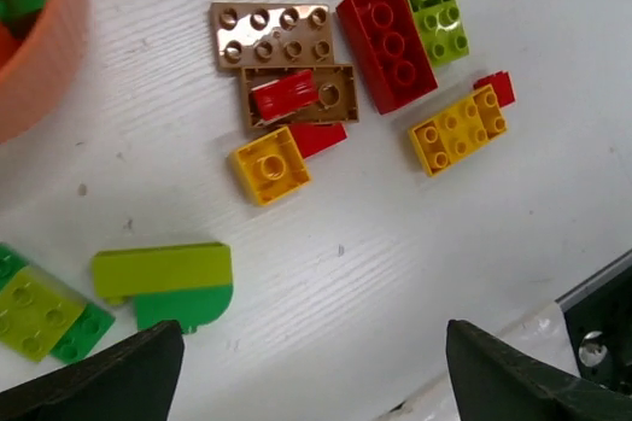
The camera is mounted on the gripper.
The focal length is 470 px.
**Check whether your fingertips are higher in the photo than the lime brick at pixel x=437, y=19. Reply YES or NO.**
NO

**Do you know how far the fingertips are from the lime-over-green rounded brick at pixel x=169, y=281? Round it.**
11 cm

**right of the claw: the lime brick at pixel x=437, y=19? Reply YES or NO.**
YES

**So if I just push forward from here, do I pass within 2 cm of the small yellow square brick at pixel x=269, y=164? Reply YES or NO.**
NO

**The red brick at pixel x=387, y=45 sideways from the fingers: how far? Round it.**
right 4 cm

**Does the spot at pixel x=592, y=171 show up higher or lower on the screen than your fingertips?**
higher

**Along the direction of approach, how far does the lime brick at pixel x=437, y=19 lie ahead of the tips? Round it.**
20 cm

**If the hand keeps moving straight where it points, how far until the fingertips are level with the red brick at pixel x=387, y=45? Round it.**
19 cm

